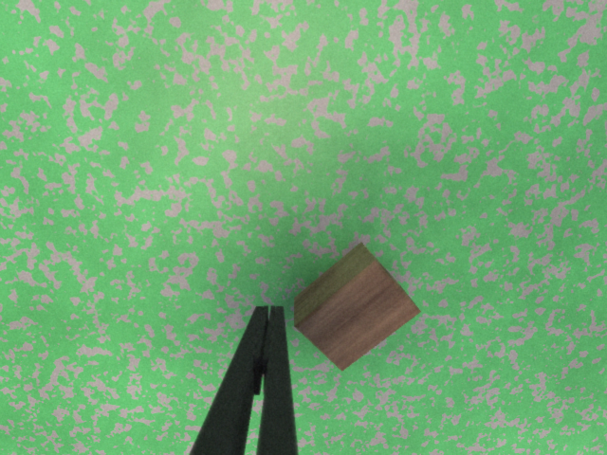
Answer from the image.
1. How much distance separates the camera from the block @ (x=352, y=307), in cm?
roughly 13 cm
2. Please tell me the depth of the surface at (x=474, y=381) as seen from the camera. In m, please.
roughly 0.18 m
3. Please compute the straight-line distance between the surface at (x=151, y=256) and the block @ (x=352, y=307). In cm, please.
roughly 11 cm
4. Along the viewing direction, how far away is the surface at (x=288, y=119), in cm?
roughly 14 cm
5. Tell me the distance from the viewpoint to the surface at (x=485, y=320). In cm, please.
roughly 17 cm
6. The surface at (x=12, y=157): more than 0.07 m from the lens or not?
yes
